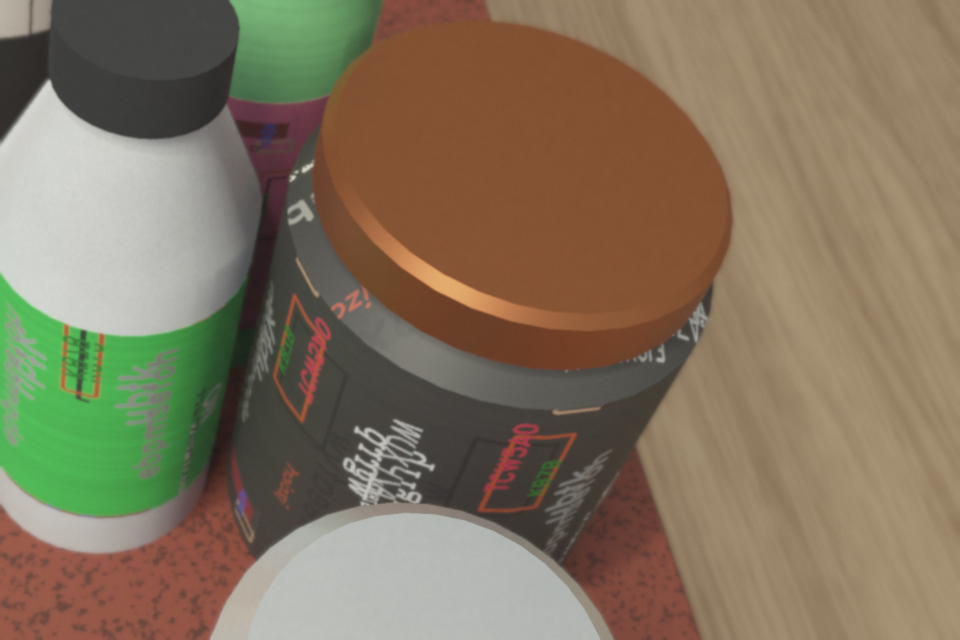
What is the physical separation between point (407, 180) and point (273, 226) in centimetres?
8.0

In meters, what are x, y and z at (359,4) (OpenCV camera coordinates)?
(-0.024, -0.062, 0.282)

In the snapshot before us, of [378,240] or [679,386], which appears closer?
[378,240]

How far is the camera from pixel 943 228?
1519 mm

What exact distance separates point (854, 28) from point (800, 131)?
234 mm

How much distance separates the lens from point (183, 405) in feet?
0.93

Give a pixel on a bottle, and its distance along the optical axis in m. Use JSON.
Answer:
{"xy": [121, 271], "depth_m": 0.245}

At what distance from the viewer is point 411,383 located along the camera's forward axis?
24.7 cm

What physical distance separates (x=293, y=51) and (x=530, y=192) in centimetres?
6.0

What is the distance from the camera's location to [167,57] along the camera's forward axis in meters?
0.23

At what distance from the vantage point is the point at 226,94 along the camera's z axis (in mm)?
240

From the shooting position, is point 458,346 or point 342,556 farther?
point 458,346

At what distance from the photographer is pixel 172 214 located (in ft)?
0.80

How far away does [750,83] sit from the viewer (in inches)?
62.69

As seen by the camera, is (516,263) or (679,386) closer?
(516,263)

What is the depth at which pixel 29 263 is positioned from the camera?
0.25 m

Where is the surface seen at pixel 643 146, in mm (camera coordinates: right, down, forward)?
(31, -32, 267)

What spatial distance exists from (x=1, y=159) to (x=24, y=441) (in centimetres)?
6.5
